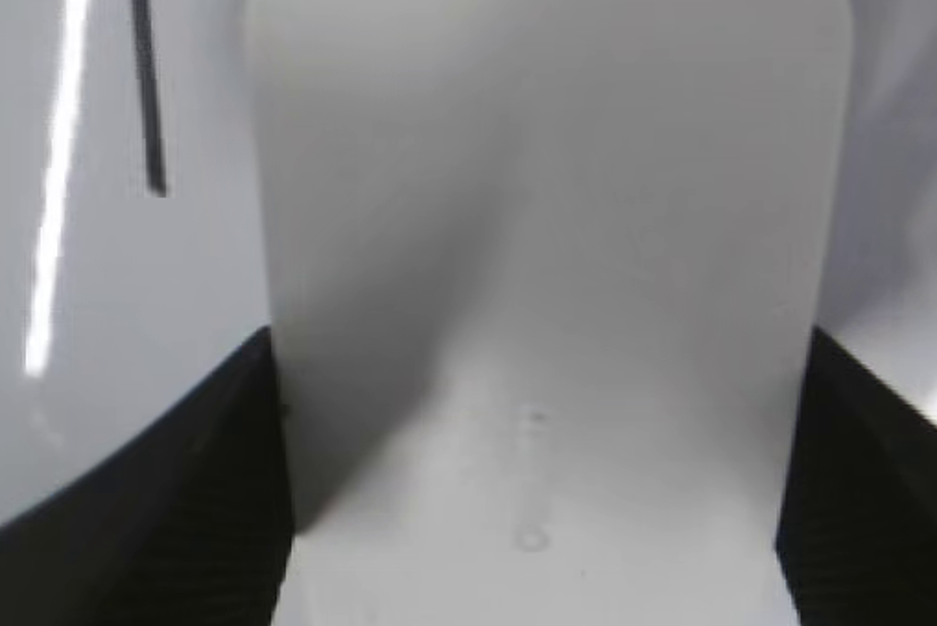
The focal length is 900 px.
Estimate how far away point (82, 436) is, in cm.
15.9
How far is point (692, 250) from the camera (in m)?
0.092
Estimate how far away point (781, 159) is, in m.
0.090
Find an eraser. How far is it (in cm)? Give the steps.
Pixel: (545, 209)
Endpoints: (272, 276), (819, 276)
Size in the image = 819 - 272 = 547 px
Actual size ≈ 5.7 cm
Depth = focal length · actual size / size in the image = 900 · 5.7 / 547 = 9.4 cm
